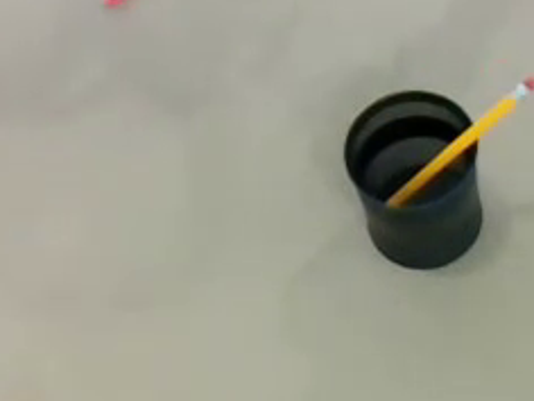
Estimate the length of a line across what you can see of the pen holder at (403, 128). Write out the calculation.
Actual span ≈ 11.9 cm
Edges: (396, 94), (436, 266)
Span in the image = √((436 - 396)² + (266 - 94)²) = 177 px
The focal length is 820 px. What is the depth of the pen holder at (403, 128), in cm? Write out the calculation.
Distance = focal length · actual span / span in the image = 820 · 11.9 / 177 = 55.1 cm
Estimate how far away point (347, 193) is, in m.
0.599
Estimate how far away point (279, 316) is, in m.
0.576
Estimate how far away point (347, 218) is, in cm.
59.3
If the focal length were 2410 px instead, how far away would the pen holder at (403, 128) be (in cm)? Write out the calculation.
Distance = focal length · actual span / span in the image = 2410 · 11.9 / 177 = 162.0 cm
